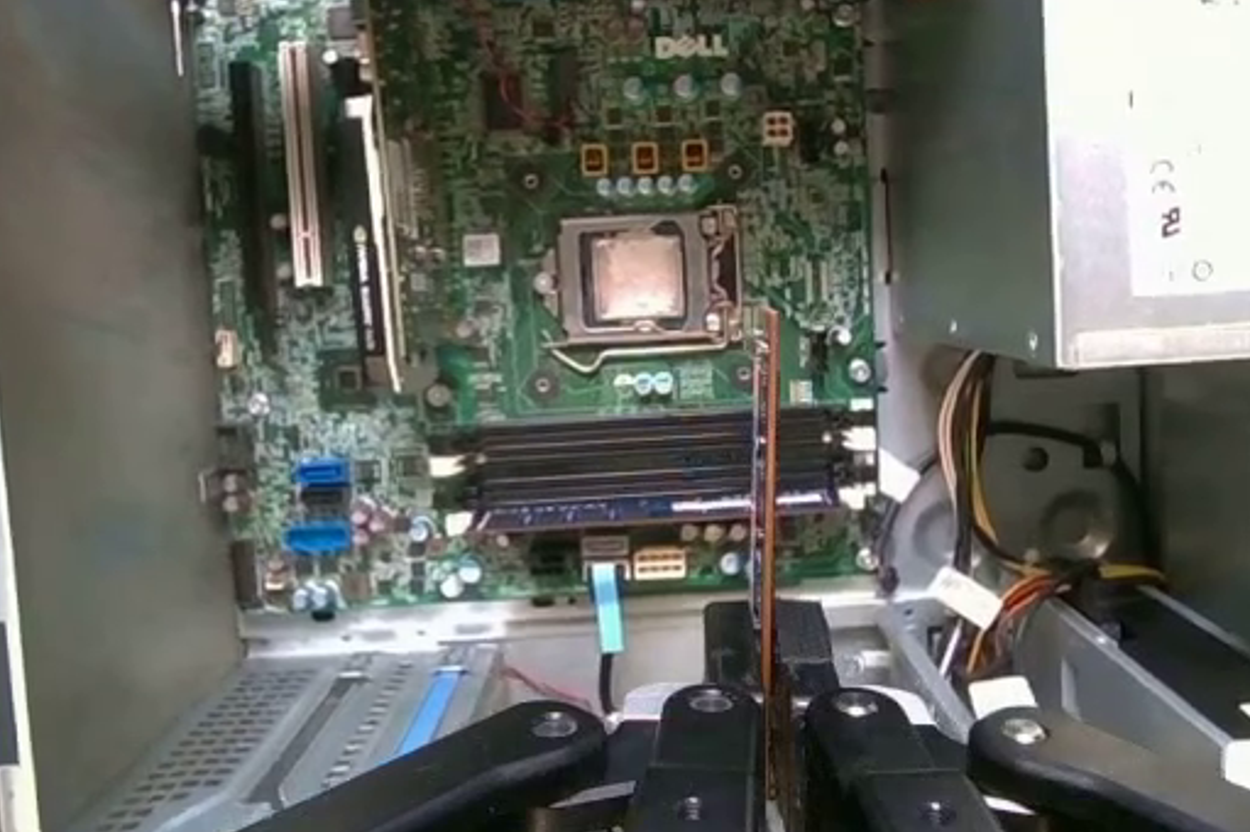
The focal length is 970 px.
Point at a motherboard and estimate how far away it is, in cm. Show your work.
Position in the image: (505, 209)
Edges: (209, 262), (869, 234)
Apparent size = sqrt((869 - 209)**2 + (262 - 234)**2) = 661 px
Actual size ~ 24.5 cm
Distance from the camera = focal length * actual size / apparent size = 970 * 24.5 / 661 = 36.0 cm
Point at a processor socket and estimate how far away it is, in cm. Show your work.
Position in the image: (642, 280)
Edges: (558, 278), (739, 273)
Apparent size = sqrt((739 - 558)**2 + (278 - 273)**2) = 181 px
Actual size ~ 6.7 cm
Distance from the camera = focal length * actual size / apparent size = 970 * 6.7 / 181 = 35.9 cm
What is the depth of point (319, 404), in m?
0.359
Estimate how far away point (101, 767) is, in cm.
27.5
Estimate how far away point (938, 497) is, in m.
0.382
